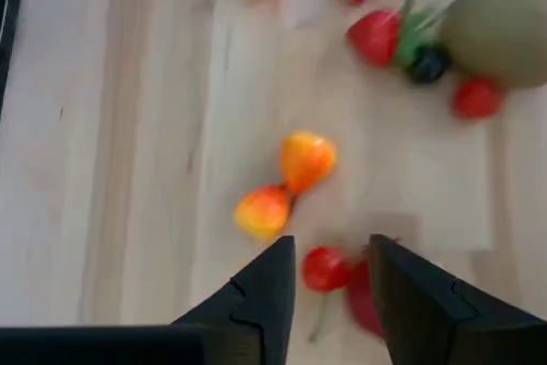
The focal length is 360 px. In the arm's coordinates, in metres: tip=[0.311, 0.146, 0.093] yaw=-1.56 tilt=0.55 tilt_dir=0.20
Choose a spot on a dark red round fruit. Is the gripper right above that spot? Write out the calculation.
Dark red round fruit: pixel (325, 268)
Spot straight below the gripper: (343, 257)
Offset right in the image ≈ -0.010 m
Offset up in the image ≈ -0.006 m
Image right, in the arm's axes = (cos(yaw), sin(yaw)) = (cos(-1.56), sin(-1.56)) = (0.011, -1.000)
Image up, in the arm's axes = (-sin(yaw), cos(yaw)) = (1.000, 0.011)
Move = offset right * image right + offset up * image up = -0.010 * (0.011, -1.000) + (-0.006) * (1.000, 0.011) = (-0.006, 0.010) m
Target = tip + move = (0.311, 0.146) + (-0.006, 0.010) = (0.305, 0.156) m
Distance to move = sqrt((-0.006)^2 + 0.010^2) = 0.012 m
Lined up (within 0.02 m)? 0.012 < 0.02, so yes
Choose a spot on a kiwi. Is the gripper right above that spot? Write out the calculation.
Kiwi: pixel (509, 37)
Spot straight below the gripper: (343, 257)
Offset right in the image ≈ 0.089 m
Offset up in the image ≈ 0.114 m
Image right, in the arm's axes = (cos(yaw), sin(yaw)) = (cos(-1.56), sin(-1.56)) = (0.011, -1.000)
Image up, in the arm's axes = (-sin(yaw), cos(yaw)) = (1.000, 0.011)
Move = offset right * image right + offset up * image up = 0.089 * (0.011, -1.000) + 0.114 * (1.000, 0.011) = (0.115, -0.088) m
Target = tip + move = (0.311, 0.146) + (0.115, -0.088) = (0.426, 0.058) m
Distance to move = sqrt(0.115^2 + (-0.088)^2) = 0.145 m
Lined up (within 0.02 m)? 0.145 >= 0.02, so no
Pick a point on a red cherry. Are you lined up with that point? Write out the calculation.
Red cherry: pixel (477, 98)
Spot straight below the gripper: (343, 257)
Offset right in the image ≈ 0.078 m
Offset up in the image ≈ 0.090 m
Image right, in the arm's axes = (cos(yaw), sin(yaw)) = (cos(-1.56), sin(-1.56)) = (0.011, -1.000)
Image up, in the arm's axes = (-sin(yaw), cos(yaw)) = (1.000, 0.011)
Move = offset right * image right + offset up * image up = 0.078 * (0.011, -1.000) + 0.090 * (1.000, 0.011) = (0.091, -0.077) m
Target = tip + move = (0.311, 0.146) + (0.091, -0.077) = (0.402, 0.069) m
Distance to move = sqrt(0.091^2 + (-0.077)^2) = 0.119 m
Lined up (within 0.02 m)? 0.119 >= 0.02, so no
